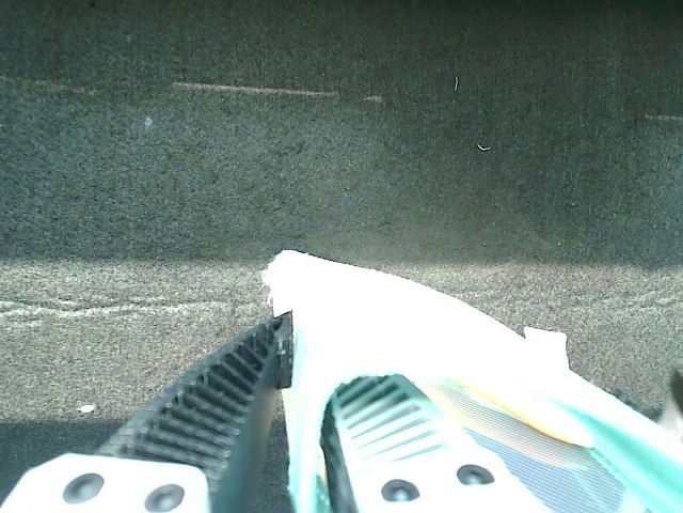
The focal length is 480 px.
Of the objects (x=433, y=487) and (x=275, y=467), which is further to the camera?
(x=275, y=467)

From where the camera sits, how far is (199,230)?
0.225m

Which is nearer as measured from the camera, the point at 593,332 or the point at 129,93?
the point at 129,93

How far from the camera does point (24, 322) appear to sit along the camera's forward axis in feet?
0.736

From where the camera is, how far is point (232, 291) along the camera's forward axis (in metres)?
0.232

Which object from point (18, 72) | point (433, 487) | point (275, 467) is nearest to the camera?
point (433, 487)

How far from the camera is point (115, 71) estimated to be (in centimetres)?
20.9

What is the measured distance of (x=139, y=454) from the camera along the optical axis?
0.081 m

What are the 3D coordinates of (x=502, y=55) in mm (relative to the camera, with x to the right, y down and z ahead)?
(79, -90, 224)

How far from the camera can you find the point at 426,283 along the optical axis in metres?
0.242

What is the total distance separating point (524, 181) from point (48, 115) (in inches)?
8.63

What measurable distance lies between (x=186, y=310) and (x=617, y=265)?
8.59 inches

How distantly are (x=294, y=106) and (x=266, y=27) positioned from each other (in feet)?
0.114

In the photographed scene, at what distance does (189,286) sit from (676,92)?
0.254 meters

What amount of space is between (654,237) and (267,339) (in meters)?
0.220

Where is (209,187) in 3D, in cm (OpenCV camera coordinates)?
(-5.5, -2.9, 22.2)

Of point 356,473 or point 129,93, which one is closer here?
point 356,473

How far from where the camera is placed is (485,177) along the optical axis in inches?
9.25

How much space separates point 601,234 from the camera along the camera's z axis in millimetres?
246

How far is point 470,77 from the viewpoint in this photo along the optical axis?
225 millimetres

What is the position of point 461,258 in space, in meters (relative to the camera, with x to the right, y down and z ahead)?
(0.066, 0.004, 0.241)

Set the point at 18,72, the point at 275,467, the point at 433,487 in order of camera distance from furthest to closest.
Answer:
the point at 275,467 → the point at 18,72 → the point at 433,487

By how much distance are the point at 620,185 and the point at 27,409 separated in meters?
0.309
